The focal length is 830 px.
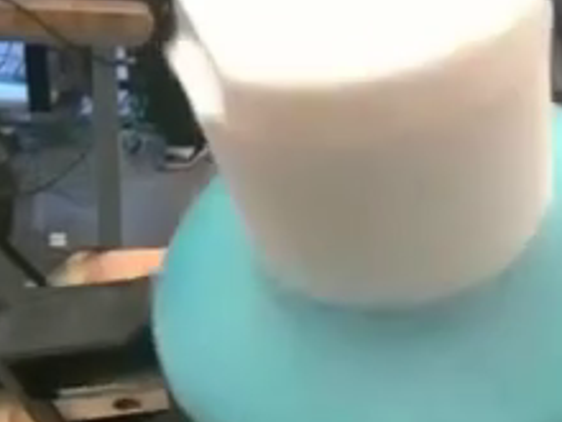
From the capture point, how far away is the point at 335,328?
6.7cm

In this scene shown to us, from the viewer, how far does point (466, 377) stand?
6.5cm

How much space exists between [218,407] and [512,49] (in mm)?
38

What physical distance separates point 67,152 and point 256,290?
9.301ft

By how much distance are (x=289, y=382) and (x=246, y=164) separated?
19 mm

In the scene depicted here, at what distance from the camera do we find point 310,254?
0.209 feet

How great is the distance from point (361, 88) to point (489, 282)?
0.069ft

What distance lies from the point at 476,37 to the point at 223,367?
3.5cm

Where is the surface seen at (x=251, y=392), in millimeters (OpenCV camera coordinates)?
(-2, 15, 69)

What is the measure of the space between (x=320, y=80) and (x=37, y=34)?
1755mm

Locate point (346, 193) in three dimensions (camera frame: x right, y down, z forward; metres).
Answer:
(0.005, -0.001, 0.058)

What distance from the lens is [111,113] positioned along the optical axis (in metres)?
1.866

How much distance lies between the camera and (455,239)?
6.1cm

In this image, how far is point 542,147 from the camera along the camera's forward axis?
2.44 inches

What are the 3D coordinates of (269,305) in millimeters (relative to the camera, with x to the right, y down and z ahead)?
(-1, 8, 70)

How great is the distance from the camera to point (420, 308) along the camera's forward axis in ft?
0.214

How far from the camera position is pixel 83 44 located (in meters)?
1.754

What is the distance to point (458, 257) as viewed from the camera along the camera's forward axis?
6.2cm
